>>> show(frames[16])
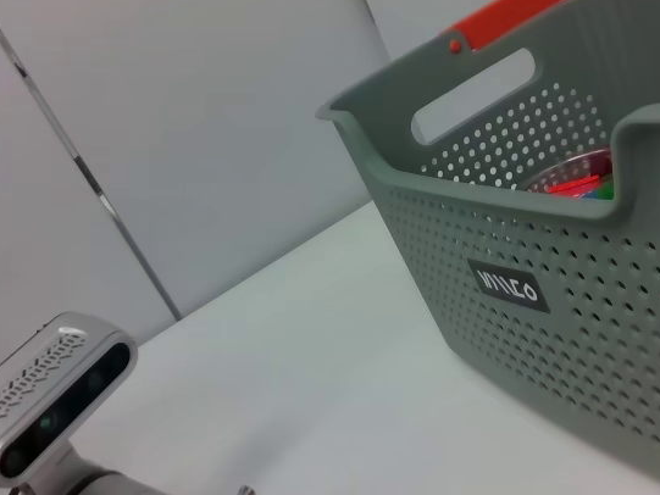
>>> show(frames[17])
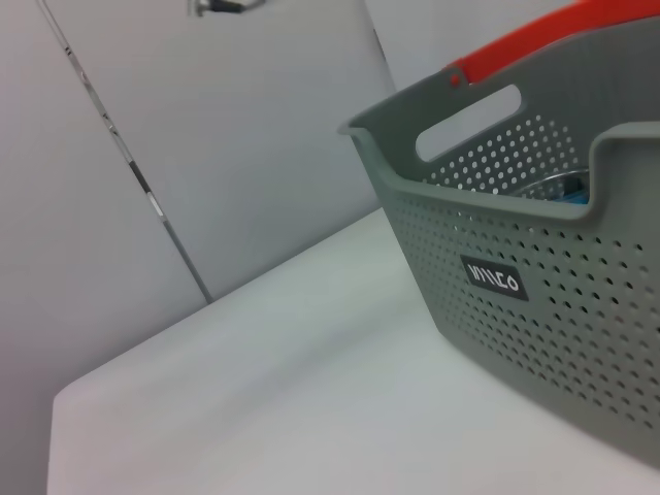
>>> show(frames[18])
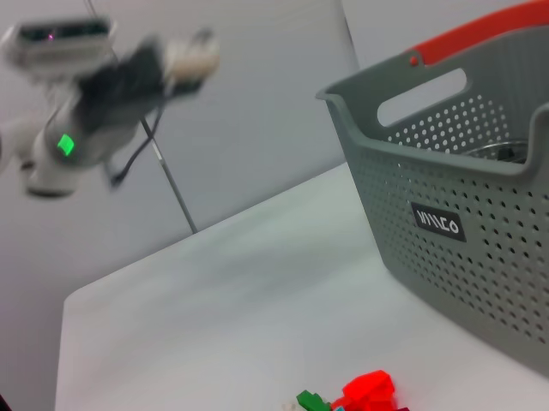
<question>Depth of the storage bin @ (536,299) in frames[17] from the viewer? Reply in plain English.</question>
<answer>Roughly 13.0 inches from the viewpoint.</answer>
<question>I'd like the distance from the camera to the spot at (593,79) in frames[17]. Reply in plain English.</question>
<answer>Its depth is about 20.9 inches.</answer>
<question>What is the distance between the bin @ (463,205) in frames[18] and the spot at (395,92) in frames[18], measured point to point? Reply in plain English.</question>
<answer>I'd say 8.9 inches.</answer>
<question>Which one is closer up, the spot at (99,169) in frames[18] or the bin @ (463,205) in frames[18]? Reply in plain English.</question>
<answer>The bin @ (463,205) in frames[18].</answer>
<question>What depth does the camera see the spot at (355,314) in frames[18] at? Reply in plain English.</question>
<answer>19.4 inches or so.</answer>
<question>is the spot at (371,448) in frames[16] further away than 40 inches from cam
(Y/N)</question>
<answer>N</answer>
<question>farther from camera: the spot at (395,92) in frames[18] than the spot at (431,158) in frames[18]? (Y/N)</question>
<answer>Y</answer>
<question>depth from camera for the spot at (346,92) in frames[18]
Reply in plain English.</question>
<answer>19.7 inches, roughly.</answer>
